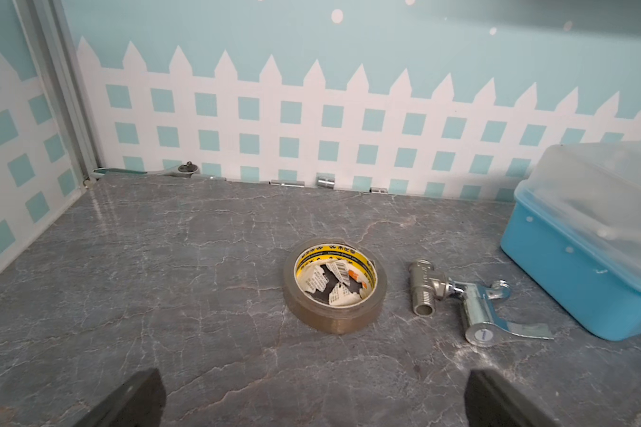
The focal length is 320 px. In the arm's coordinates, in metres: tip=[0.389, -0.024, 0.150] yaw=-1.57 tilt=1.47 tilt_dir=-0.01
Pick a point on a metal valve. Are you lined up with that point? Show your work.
Metal valve: at (476, 311)
Spot straight below the gripper: below the picture
Offset right in the picture ≈ 0.157 m
Offset up in the picture ≈ 0.139 m
Picture right, in the arm's axes = (cos(yaw), sin(yaw)) = (cos(-1.57), sin(-1.57)) = (0.001, -1.000)
Picture up, in the arm's axes = (-sin(yaw), cos(yaw)) = (1.000, 0.001)
Move = offset right * picture right + offset up * picture up = 0.157 * (0.001, -1.000) + 0.139 * (1.000, 0.001) = (0.139, -0.157) m
Goal = tip + move = (0.389, -0.024) + (0.139, -0.157) = (0.528, -0.181) m
Length of the move = sqrt(0.139^2 + (-0.157)^2) = 0.210 m
Lined up (within 0.02 m)? 0.210 >= 0.02, so no
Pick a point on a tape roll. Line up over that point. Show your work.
Tape roll: at (333, 285)
Spot straight below the gripper: below the picture
Offset right in the picture ≈ 0.034 m
Offset up in the picture ≈ 0.166 m
Picture right, in the arm's axes = (cos(yaw), sin(yaw)) = (cos(-1.57), sin(-1.57)) = (0.001, -1.000)
Picture up, in the arm's axes = (-sin(yaw), cos(yaw)) = (1.000, 0.001)
Move = offset right * picture right + offset up * picture up = 0.034 * (0.001, -1.000) + 0.166 * (1.000, 0.001) = (0.166, -0.034) m
Goal = tip + move = (0.389, -0.024) + (0.166, -0.034) = (0.555, -0.058) m
Length of the move = sqrt(0.166^2 + (-0.034)^2) = 0.169 m
Lined up already (within 0.02 m)? 0.169 >= 0.02, so no
